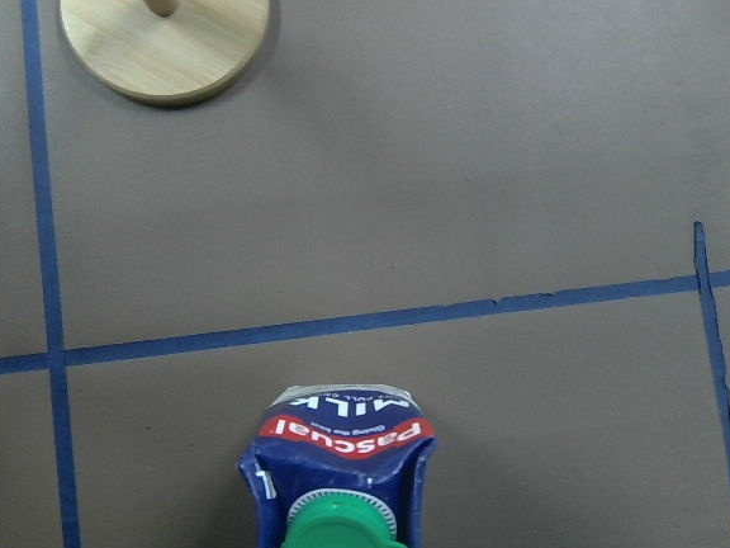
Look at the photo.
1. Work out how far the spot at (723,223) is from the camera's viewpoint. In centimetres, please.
37.3 cm
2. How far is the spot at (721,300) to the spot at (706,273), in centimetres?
1.9 cm
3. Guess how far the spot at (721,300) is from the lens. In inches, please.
14.5 in
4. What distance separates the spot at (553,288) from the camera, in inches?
14.4 in
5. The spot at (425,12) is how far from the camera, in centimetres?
38.0 cm
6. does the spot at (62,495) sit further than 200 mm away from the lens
yes
